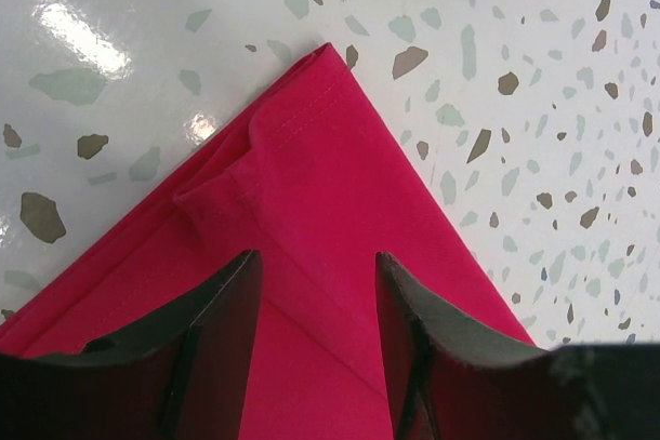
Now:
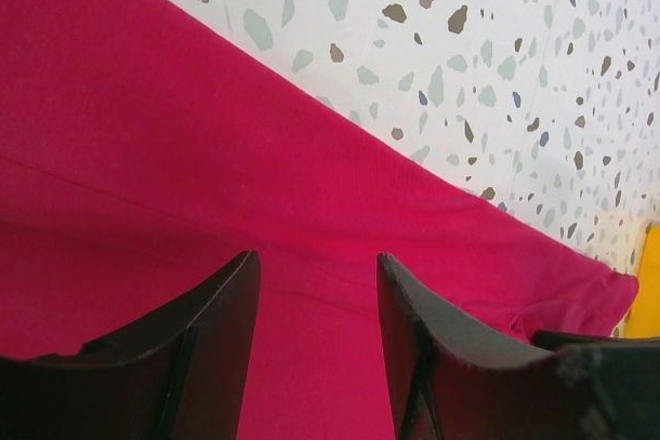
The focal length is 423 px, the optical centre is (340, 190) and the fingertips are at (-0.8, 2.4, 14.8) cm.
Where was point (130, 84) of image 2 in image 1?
[355, 206]
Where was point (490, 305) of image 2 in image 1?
out of view
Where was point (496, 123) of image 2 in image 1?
[594, 313]
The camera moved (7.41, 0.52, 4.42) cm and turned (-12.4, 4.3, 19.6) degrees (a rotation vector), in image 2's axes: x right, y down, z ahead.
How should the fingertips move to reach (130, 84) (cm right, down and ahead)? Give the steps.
Match in image 1: (355, 206)
Lens distortion: small
With the camera's turn undone = (355, 206) rotated by (12.4, -4.3, -19.6) degrees = (313, 115)
Disparity in x = 313 - 130 = 183 px
Pixels from centre = 313 - 340 = -27 px
Depth = (focal length · move right - pixels from centre · move ahead) / disparity = (423 · 7.41 - (-27) · 4.42) / 183 = (3134.43 - (-119.34)) / 183 = 3253.77 / 183 = 17.8 cm
Right of the camera = (x - centre x) · depth / focal length = (130 - 340) · 17.8 / 423 = -8.8 cm
Down from the camera = (y - centre y) · depth / focal length = (84 - 190) · 17.8 / 423 = -4.5 cm
From the fingertips = (right, down, depth) - fingertips = (-8.8, -4.5, 17.8) - (-0.8, 2.4, 14.8) = (-8.0, -6.9, 3.0) cm
If I closed now, would that point be between the fingertips? no
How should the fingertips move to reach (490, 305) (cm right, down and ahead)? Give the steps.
Match in image 1: out of view, so can't triangulate
Depth by eye ≈ 33.7 cm
Right of the camera ≈ 12.1 cm
Down from the camera ≈ 9.2 cm
From the fingertips = (right, down, depth) - fingertips = (12.1, 9.2, 33.7) - (-0.8, 2.4, 14.8) = (12.9, 6.8, 18.9) cm
If I closed now, would that point be between the fingertips? no
